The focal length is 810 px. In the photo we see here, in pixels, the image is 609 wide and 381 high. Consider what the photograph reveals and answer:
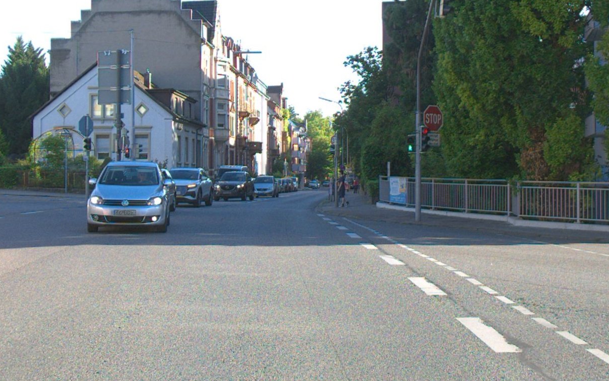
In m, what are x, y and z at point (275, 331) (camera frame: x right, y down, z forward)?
(-0.26, 1.22, 7.41)

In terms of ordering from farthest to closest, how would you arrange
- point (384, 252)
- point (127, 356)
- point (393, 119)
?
1. point (393, 119)
2. point (384, 252)
3. point (127, 356)

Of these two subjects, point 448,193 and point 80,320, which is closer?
point 80,320

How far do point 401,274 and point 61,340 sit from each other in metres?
5.49

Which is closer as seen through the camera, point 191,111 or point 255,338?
point 255,338

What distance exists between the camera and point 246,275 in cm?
1103

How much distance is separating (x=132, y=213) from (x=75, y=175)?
3252 centimetres

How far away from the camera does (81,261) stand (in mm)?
12644

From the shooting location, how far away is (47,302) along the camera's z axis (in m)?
8.88

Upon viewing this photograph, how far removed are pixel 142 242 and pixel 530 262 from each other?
23.4ft

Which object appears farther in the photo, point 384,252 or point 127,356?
point 384,252

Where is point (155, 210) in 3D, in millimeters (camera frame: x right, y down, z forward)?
(-3251, 414, 17663)

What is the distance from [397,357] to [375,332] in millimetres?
912

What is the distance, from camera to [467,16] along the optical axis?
77.8 feet

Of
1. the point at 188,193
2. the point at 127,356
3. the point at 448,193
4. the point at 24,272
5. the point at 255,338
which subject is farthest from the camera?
the point at 188,193

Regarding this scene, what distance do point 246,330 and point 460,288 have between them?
3.58 metres

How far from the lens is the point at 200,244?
1540 cm

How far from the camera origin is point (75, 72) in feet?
245

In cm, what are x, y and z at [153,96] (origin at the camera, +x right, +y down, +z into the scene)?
(-1172, -696, 6249)

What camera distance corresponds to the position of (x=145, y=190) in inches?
710

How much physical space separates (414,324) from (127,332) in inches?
106

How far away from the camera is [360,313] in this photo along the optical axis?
27.8ft

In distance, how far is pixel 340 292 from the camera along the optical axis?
976 centimetres
